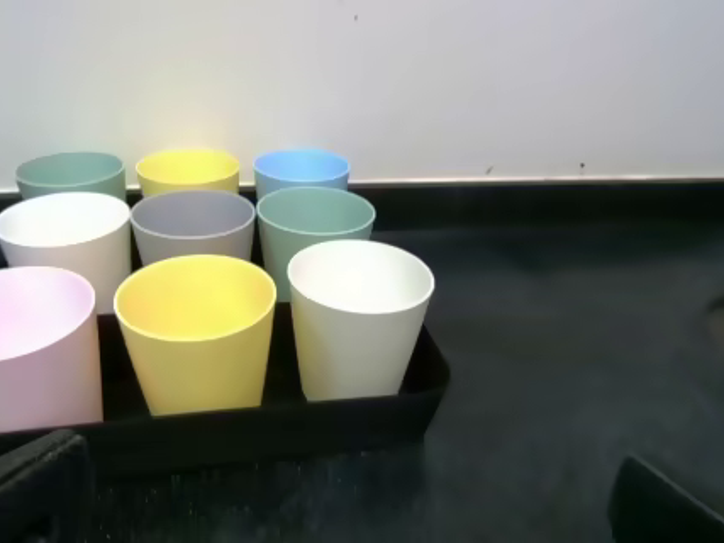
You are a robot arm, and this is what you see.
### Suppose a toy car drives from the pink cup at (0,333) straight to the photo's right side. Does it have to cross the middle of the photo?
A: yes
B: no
A

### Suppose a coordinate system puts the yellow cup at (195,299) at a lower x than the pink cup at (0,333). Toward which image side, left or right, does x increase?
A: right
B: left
B

